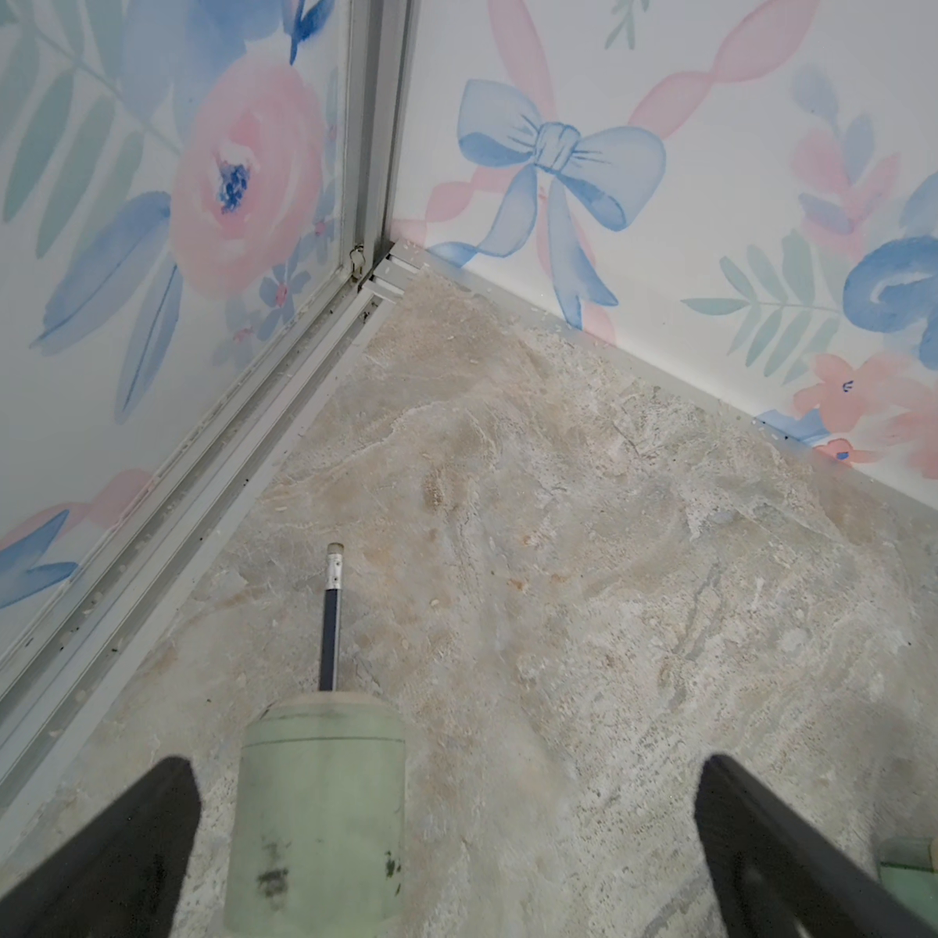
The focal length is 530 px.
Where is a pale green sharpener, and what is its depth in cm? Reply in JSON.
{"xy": [316, 838], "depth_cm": 15.2}
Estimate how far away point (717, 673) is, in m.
0.302
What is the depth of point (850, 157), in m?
0.297
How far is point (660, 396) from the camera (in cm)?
39.9
